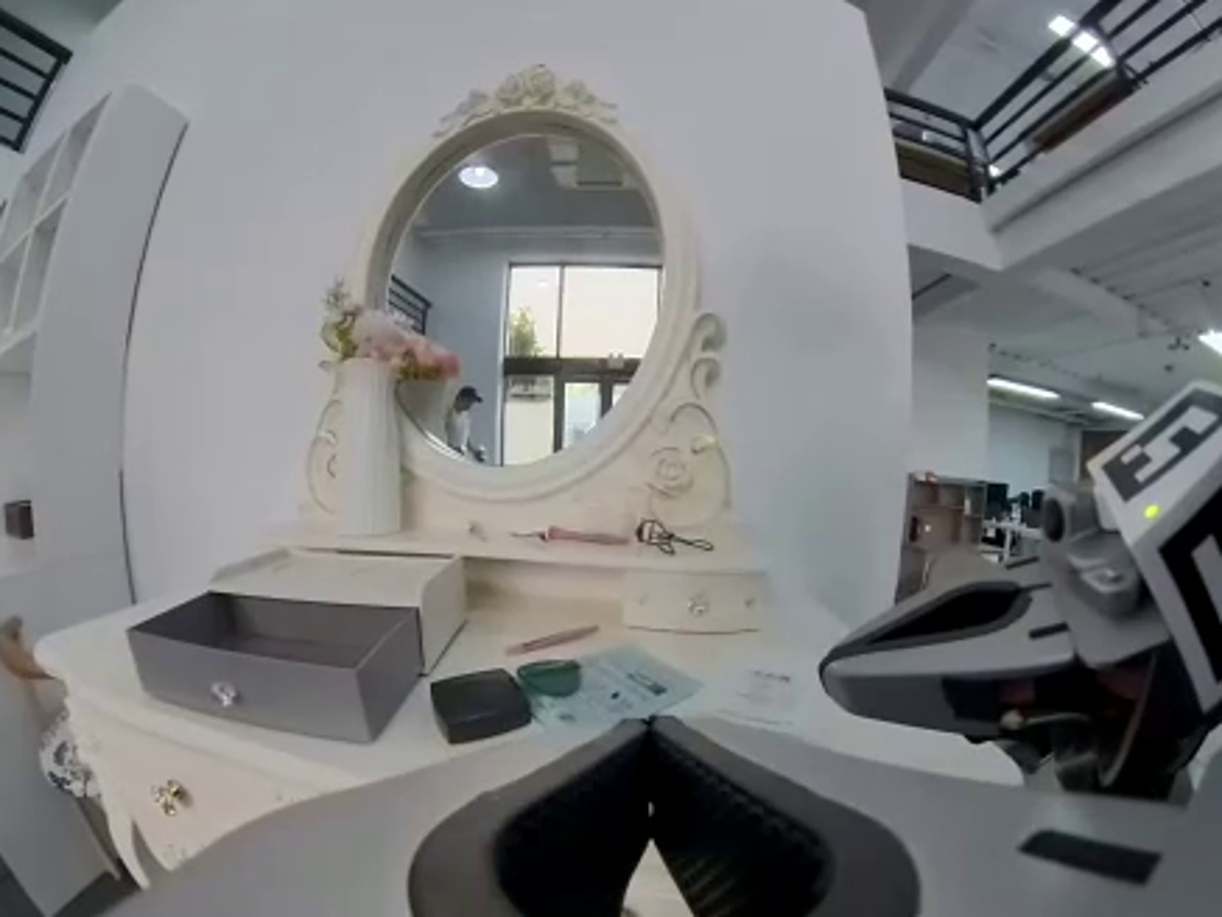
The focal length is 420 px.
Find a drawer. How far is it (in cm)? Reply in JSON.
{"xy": [672, 602], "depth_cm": 48.2}
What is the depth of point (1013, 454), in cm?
398.2
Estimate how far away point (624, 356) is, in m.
0.601
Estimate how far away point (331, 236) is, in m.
0.520
